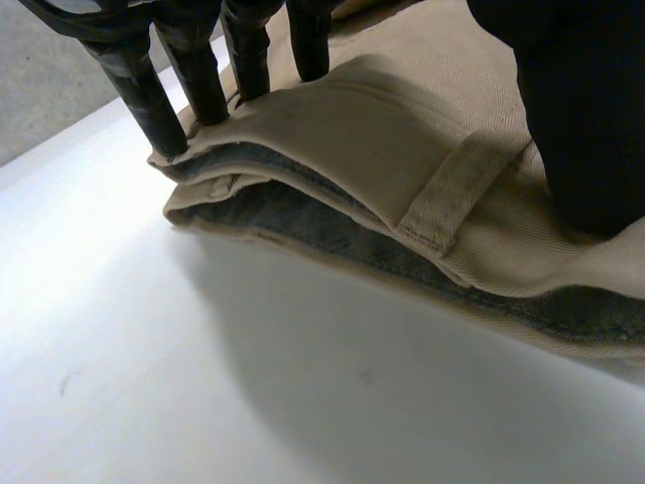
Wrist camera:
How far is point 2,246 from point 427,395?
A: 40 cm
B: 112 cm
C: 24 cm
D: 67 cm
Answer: A
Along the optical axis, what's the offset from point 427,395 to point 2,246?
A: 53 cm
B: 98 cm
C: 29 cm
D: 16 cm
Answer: D
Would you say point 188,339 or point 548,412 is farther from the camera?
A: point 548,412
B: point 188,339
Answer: B
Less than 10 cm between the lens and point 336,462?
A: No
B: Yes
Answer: A
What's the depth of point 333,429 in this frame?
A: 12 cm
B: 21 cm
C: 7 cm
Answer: B
